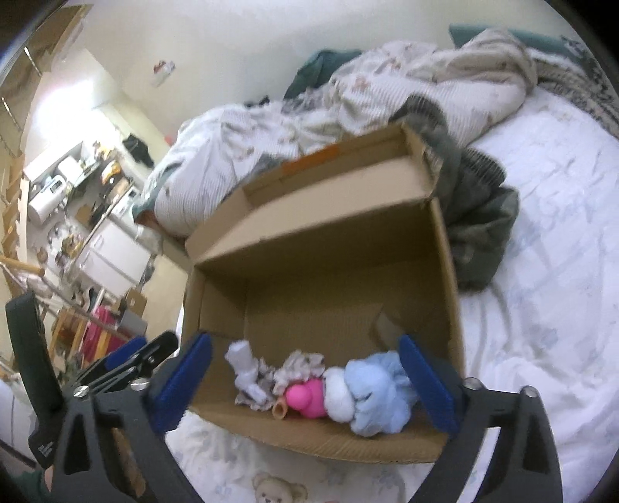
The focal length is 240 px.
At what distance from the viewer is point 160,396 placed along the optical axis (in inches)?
2.45

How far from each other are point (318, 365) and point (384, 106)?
1.376 ft

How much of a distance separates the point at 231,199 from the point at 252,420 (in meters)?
0.325

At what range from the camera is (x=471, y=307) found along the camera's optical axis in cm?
21.2

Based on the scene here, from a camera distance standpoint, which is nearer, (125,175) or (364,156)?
(364,156)

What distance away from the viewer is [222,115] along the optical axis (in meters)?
0.748

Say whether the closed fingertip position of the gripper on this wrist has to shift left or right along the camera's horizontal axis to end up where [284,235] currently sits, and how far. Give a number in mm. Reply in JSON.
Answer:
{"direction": "left", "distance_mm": 22}

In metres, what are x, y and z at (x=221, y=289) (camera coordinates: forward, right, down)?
(0.314, -0.119, 0.029)

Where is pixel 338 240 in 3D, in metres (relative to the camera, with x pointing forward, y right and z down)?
(0.216, 0.028, -0.026)

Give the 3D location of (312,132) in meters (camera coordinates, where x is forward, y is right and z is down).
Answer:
(0.508, 0.011, -0.328)

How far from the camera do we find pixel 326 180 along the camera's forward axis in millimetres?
340

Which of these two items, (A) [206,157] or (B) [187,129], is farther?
(B) [187,129]

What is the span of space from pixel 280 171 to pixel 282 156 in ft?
0.296

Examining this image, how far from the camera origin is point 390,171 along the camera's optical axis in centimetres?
23.7

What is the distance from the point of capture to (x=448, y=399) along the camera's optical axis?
0.198 ft

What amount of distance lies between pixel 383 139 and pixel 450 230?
0.158 m

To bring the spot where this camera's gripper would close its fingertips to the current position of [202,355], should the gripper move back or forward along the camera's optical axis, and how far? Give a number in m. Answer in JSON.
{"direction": "back", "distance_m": 0.031}

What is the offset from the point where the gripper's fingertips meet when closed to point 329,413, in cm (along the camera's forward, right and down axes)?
(3.8, 1.6, 8.2)

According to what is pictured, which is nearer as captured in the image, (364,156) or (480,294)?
(480,294)

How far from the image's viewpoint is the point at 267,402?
10.03 inches

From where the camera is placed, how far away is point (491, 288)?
0.207 m

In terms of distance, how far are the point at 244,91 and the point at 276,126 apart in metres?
0.909

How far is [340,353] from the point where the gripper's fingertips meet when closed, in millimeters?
136

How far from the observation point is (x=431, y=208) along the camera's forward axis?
15.2cm

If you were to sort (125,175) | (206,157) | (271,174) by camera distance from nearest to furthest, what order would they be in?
(271,174), (206,157), (125,175)

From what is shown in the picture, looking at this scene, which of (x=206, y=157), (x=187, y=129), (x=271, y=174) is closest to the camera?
(x=271, y=174)

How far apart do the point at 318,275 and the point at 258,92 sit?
1.497m
